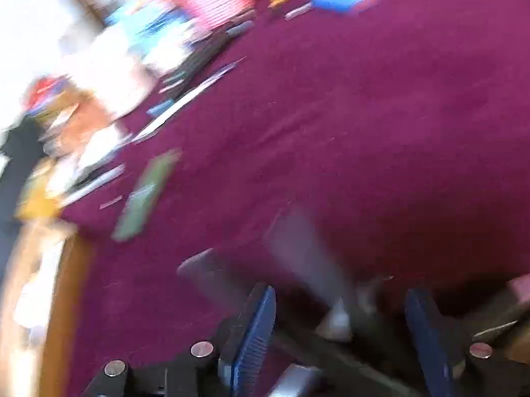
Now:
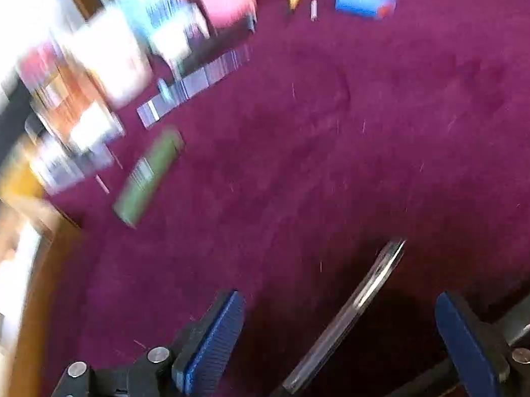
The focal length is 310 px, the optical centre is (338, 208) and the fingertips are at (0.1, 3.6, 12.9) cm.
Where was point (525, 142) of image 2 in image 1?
[509, 142]
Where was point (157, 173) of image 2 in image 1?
[157, 185]
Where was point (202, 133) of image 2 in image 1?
[195, 143]
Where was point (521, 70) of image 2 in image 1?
[510, 62]
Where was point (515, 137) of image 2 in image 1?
[498, 136]
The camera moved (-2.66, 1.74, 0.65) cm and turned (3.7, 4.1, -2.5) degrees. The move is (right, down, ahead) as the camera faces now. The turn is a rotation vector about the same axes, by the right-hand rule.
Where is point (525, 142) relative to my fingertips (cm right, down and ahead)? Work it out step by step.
Same point in image 1: (509, 142)
Lens distortion: too large to triangulate
Depth by eye: about 16.4 cm
Right of the camera: about 11.7 cm
Down from the camera: about -4.1 cm
From the fingertips = (right, down, depth) - fingertips = (11.7, -4.1, 16.4) - (0.1, 3.6, 12.9) = (11.6, -7.7, 3.5) cm
Between the fingers? no
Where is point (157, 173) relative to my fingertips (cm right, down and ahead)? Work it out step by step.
Same point in image 1: (157, 185)
Lens distortion: too large to triangulate
Depth by eye: about 20.1 cm
Right of the camera: about -13.4 cm
Down from the camera: about -2.6 cm
From the fingertips = (right, down, depth) - fingertips = (-13.4, -2.6, 20.1) - (0.1, 3.6, 12.9) = (-13.5, -6.2, 7.2) cm
Between the fingers? no
